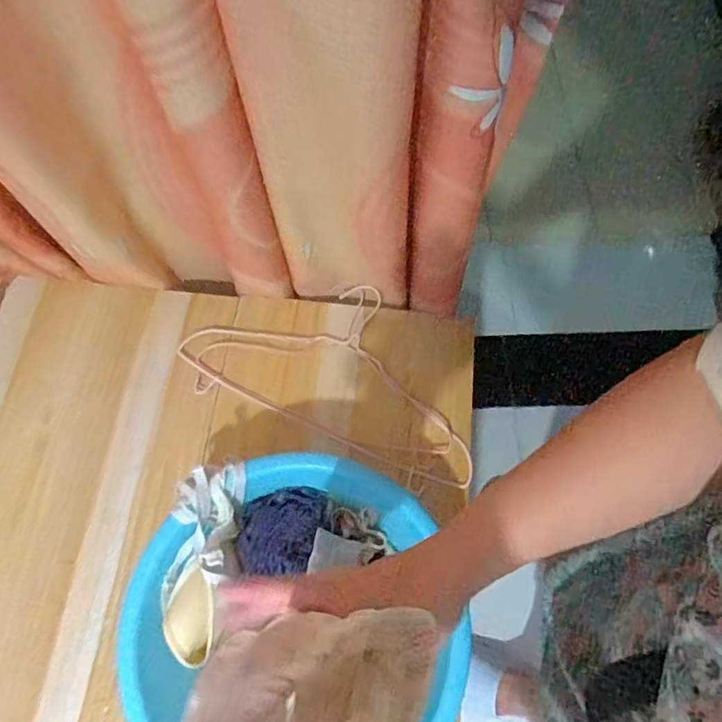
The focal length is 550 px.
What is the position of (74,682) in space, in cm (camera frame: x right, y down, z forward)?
(-32.6, 36.6, 62.6)

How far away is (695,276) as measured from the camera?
133.0cm

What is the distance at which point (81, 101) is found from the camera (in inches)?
21.52

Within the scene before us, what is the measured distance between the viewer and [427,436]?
0.73 m

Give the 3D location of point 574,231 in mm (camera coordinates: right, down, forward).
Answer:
(496, -301, 1276)

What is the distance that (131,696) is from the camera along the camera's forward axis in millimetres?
540

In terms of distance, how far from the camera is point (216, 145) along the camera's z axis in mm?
547

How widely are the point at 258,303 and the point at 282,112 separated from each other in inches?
14.09

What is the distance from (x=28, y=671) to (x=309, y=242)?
602 millimetres

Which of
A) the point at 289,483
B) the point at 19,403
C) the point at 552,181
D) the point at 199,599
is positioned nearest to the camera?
the point at 199,599

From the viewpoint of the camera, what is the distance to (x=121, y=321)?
807 millimetres

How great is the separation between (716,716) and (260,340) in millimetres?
636

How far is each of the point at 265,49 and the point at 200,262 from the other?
465 mm

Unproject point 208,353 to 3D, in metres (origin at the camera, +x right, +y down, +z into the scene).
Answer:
(-0.217, -0.010, 0.781)

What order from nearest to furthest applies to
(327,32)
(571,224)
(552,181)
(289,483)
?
(327,32)
(289,483)
(552,181)
(571,224)

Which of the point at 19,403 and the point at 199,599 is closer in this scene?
the point at 199,599

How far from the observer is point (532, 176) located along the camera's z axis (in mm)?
1096

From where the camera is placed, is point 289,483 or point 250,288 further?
point 250,288

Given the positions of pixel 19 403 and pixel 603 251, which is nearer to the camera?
pixel 19 403

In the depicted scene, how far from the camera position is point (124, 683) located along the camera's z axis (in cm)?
55.1

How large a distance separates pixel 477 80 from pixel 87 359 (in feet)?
2.06

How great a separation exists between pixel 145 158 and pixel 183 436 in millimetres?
351

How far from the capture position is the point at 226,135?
1.761 ft
